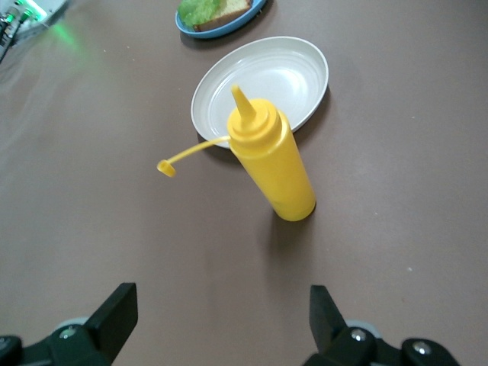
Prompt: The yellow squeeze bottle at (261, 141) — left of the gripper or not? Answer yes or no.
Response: No.

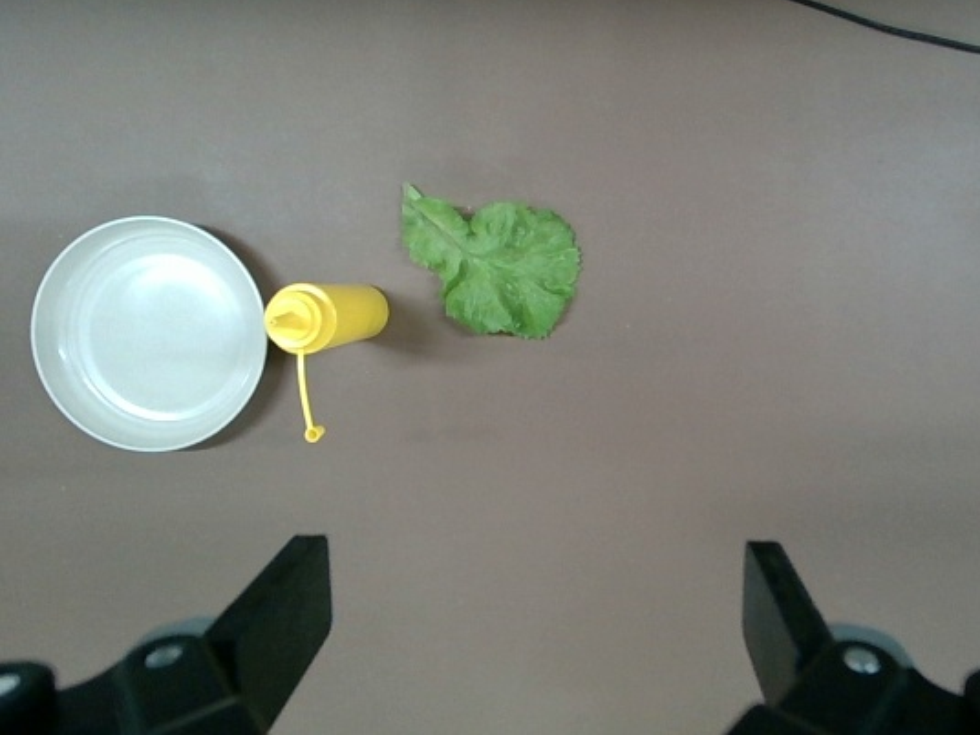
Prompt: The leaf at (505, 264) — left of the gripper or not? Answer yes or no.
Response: Yes.

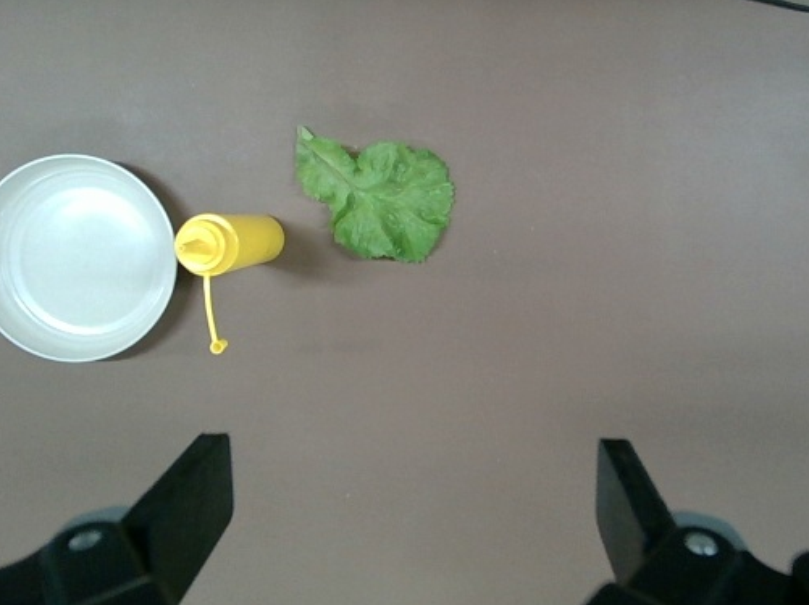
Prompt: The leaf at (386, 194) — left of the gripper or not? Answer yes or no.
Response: Yes.

